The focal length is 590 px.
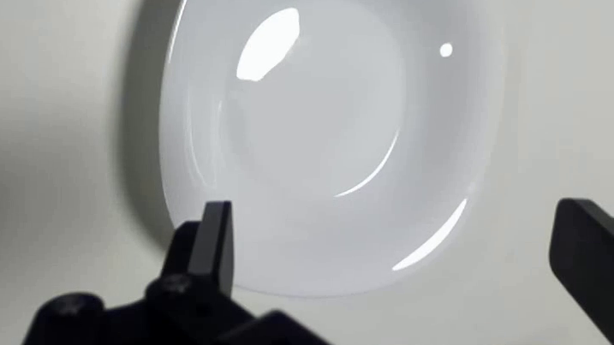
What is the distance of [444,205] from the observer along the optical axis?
1.247ft

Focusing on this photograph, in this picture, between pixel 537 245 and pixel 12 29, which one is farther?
pixel 537 245

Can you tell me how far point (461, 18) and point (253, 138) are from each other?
0.143m

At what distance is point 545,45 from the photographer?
16.60 inches

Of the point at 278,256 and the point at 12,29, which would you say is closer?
the point at 12,29

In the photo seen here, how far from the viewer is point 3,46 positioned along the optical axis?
0.265 m

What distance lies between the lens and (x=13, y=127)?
0.275 meters

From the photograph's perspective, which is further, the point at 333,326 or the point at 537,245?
the point at 537,245

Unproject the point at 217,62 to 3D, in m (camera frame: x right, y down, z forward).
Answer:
(-0.047, -0.057, 0.302)

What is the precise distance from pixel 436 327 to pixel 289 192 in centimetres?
17.3

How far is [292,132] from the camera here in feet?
1.119

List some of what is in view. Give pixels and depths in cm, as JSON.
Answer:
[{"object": "plate", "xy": [319, 93], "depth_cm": 34.2}]

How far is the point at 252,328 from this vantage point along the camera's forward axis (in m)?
0.094

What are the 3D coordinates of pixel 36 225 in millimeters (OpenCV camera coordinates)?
(-137, 27, 292)

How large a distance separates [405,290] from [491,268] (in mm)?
78

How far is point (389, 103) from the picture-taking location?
366 mm

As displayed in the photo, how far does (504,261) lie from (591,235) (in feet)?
1.055

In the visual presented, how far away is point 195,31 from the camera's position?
0.277 meters
